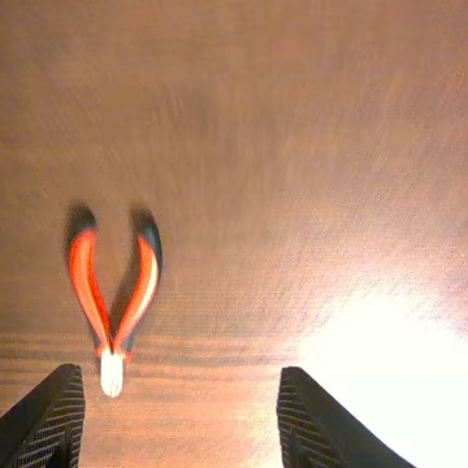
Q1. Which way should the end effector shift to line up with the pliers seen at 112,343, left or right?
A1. Left

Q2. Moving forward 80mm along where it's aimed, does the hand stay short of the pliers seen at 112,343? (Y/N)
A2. Y

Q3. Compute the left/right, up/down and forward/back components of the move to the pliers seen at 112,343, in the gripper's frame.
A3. Left: 41mm, then down: 94mm, then forward: 130mm

